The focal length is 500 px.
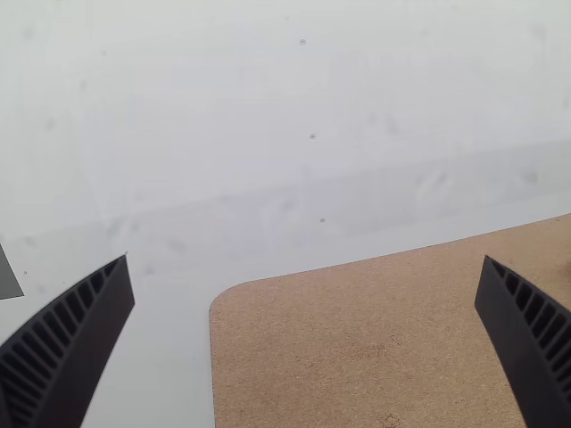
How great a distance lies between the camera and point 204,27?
0.62 meters

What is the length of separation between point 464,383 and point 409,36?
526mm

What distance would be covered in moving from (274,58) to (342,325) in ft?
1.37

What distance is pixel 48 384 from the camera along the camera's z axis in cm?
7.9

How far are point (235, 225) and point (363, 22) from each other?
37.1cm

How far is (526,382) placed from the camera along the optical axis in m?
0.10

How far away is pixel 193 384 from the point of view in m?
0.36

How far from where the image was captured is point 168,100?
2.163 feet

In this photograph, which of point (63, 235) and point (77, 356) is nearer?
point (77, 356)

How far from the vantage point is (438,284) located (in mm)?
424

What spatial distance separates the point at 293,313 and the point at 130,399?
16.0 centimetres

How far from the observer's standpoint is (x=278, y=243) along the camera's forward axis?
80.8 centimetres

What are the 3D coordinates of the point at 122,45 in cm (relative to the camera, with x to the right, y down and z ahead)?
(-26.0, -24.8, 60.6)

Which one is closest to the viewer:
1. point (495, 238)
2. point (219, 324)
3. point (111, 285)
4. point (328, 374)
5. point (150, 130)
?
point (111, 285)

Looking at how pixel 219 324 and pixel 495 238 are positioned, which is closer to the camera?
pixel 219 324

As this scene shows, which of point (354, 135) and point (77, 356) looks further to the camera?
point (354, 135)

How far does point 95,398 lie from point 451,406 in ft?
0.91

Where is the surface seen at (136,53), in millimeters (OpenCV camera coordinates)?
(-241, -237, 616)

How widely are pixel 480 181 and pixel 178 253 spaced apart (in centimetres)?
53.0

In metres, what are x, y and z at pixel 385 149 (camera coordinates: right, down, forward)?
(0.122, -0.114, 0.757)

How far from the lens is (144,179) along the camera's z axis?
71.2 cm

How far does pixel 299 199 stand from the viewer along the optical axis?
0.78 meters

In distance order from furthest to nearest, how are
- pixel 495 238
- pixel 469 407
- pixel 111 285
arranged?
pixel 495 238
pixel 469 407
pixel 111 285
